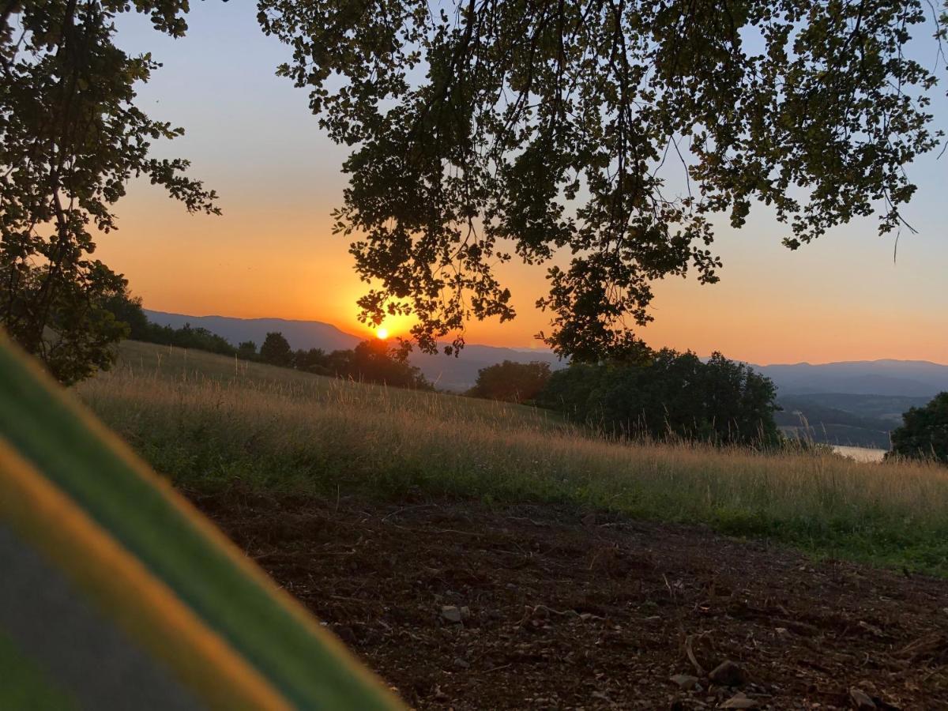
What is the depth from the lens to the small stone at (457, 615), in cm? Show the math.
Edge pixels: (441, 613), (470, 614)
True size across the line of sight ≈ 14.3 cm
Apparent size = sqrt((470 - 441)^2 + (614 - 613)^2) = 29 px
Focal length ≈ 620 px
Distance = focal length * true size / apparent size = 620 * 14.3 / 29 = 305.7 cm
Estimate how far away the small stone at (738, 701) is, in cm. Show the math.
Edge pixels: (718, 705), (758, 705)
True size across the line of sight ≈ 14.0 cm
Apparent size = 758 - 718 = 40 px
Distance = focal length * true size / apparent size = 620 * 14.0 / 40 = 217.0 cm
